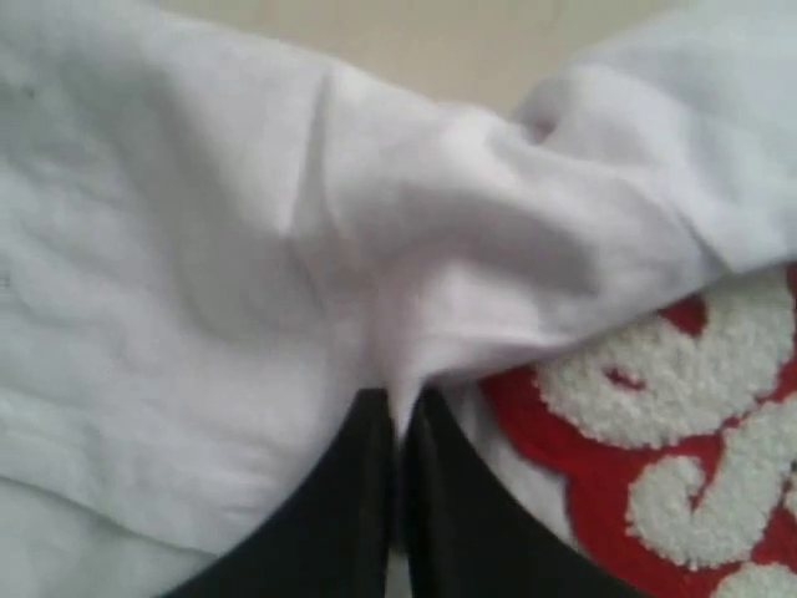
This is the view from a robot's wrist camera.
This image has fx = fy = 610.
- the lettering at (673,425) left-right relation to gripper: right
